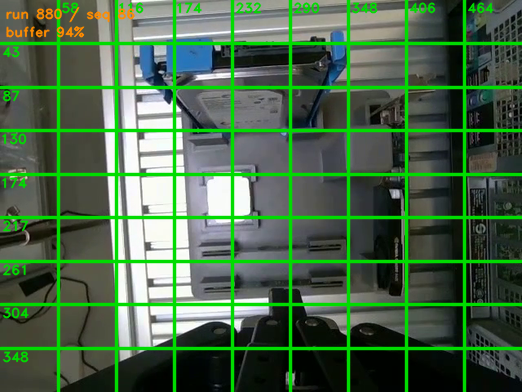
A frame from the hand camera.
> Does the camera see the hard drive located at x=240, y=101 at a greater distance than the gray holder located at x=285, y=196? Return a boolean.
False
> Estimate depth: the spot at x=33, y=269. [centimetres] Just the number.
106.9
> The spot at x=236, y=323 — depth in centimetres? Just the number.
34.1
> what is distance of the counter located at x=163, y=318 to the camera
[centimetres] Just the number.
34.7
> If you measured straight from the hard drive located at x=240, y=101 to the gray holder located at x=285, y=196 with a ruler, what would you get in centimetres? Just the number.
12.6
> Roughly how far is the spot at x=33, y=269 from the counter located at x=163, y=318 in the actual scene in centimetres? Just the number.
98.5
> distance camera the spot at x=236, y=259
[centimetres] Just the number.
33.5
